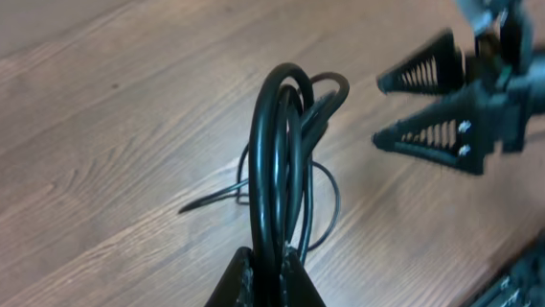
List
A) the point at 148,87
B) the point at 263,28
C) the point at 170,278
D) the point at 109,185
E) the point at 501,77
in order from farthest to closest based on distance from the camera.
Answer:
the point at 263,28 > the point at 148,87 > the point at 109,185 > the point at 170,278 > the point at 501,77

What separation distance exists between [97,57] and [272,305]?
1.951 ft

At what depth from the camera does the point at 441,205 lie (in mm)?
497

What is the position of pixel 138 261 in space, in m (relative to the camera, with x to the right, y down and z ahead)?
(-0.192, 0.154, 0.442)

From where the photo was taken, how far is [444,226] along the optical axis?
0.486m

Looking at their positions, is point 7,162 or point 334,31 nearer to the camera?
point 7,162

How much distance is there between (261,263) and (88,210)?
0.466 m

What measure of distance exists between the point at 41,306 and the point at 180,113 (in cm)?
33.3

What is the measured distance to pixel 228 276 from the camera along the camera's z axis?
7.4cm

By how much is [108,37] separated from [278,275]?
61.2 cm

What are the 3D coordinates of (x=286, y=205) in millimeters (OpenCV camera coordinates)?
(5, 17, 100)

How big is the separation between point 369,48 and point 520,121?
1.333ft

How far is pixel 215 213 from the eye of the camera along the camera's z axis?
18.55 inches

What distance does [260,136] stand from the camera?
0.304 feet

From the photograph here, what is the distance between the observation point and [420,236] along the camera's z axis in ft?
1.572

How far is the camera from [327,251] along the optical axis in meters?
0.463

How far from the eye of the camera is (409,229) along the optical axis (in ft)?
1.579

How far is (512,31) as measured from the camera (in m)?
0.225

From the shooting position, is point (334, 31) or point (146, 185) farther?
point (334, 31)

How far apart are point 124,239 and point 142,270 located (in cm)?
5.2

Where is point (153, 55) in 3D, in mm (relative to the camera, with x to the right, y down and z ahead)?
(-213, -176, 556)

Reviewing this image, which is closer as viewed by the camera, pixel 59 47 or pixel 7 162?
pixel 7 162

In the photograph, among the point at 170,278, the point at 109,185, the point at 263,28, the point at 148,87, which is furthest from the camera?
the point at 263,28
